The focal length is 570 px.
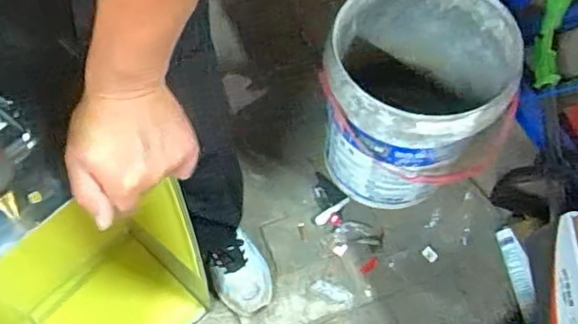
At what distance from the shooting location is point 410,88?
1235 millimetres

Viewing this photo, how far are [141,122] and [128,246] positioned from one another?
729 mm

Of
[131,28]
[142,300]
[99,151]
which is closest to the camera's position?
[131,28]

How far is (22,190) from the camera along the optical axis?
1.531ft

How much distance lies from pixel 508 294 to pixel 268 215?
500mm

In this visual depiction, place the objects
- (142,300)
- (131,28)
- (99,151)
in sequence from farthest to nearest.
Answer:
(142,300), (99,151), (131,28)

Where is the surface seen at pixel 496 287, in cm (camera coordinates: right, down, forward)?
(40.4, 25.1, 115.8)

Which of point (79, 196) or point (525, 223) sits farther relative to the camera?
point (525, 223)

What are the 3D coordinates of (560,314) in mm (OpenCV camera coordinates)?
(398, 229, 876)

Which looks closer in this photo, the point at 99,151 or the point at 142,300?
the point at 99,151

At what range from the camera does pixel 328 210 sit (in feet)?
4.00

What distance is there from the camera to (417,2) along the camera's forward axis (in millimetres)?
1105

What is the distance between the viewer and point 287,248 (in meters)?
1.17

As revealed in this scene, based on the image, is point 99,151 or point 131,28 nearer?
point 131,28

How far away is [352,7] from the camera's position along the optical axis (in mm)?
1056

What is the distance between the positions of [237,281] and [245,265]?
3.5 cm

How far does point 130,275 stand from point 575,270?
77.6 cm

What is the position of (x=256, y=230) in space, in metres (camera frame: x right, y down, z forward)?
(-0.072, 0.146, 1.190)

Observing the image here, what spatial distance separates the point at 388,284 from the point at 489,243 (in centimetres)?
22.5

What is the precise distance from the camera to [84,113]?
46.3 centimetres

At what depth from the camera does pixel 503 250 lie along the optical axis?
117.4cm

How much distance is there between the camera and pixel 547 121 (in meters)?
1.18

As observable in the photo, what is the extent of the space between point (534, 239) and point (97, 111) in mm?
914
